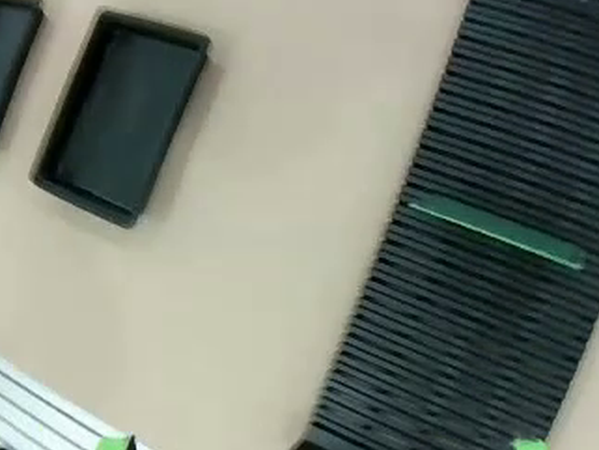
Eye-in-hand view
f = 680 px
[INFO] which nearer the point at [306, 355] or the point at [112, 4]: the point at [306, 355]
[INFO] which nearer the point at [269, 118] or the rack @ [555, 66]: the rack @ [555, 66]
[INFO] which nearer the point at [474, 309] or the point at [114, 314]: the point at [474, 309]
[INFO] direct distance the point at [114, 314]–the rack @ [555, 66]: 451 mm
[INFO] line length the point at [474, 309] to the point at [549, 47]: 212 mm
